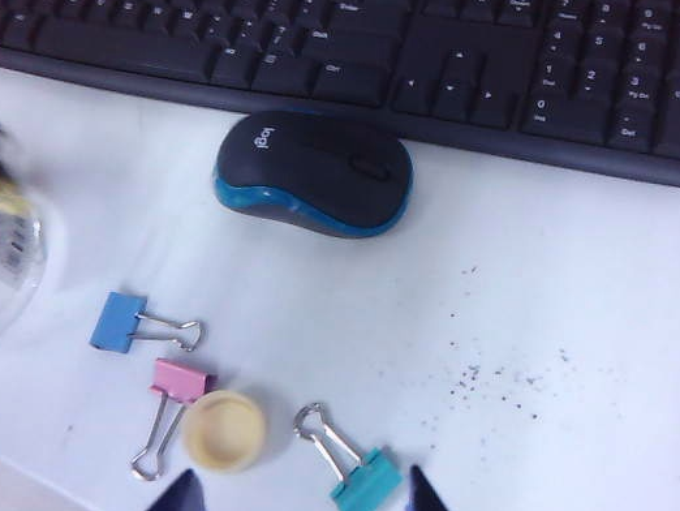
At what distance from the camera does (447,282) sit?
268mm

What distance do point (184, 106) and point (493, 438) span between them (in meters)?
0.239

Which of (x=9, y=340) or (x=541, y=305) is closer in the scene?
(x=541, y=305)

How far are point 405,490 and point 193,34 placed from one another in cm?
25.7

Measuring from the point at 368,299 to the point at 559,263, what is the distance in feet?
0.288

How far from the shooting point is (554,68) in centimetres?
28.0

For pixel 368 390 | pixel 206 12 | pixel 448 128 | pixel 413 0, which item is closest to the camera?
pixel 368 390

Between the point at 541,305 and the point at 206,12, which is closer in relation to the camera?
the point at 541,305

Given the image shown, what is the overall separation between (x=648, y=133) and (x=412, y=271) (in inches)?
4.82

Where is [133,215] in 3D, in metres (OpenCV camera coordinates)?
(-0.106, -0.021, 0.311)

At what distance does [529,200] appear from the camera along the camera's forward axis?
0.279 metres

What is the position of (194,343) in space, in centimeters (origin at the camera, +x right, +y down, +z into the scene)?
(-6.6, 4.0, 27.5)

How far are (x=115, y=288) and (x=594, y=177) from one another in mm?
237

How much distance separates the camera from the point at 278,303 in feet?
0.911

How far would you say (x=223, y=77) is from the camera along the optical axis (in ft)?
1.036

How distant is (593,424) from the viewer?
0.233 meters

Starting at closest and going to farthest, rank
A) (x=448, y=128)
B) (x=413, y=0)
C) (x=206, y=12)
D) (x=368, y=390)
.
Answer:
(x=368, y=390) → (x=448, y=128) → (x=413, y=0) → (x=206, y=12)

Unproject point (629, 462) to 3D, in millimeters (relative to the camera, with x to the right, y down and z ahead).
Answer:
(111, 79, 226)

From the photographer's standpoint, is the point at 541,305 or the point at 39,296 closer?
the point at 541,305

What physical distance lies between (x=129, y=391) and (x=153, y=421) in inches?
0.73

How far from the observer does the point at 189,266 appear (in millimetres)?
293

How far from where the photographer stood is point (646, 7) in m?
0.281

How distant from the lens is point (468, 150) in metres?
0.290
